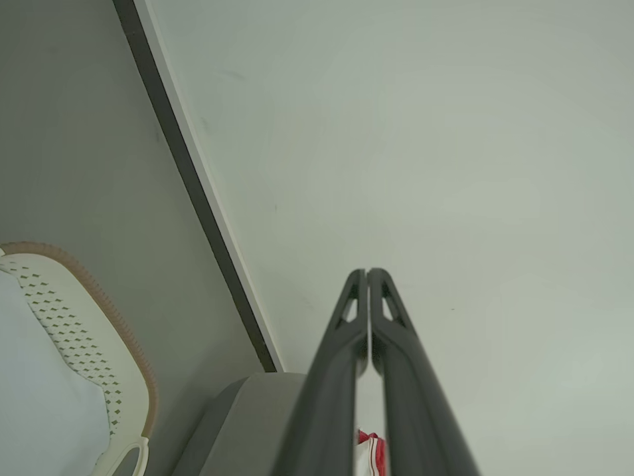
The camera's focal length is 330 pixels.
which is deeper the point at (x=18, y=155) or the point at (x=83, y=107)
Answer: The point at (x=83, y=107).
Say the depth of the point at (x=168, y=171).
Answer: 75.4 centimetres.
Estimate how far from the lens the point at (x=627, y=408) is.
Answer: 84.9 centimetres.
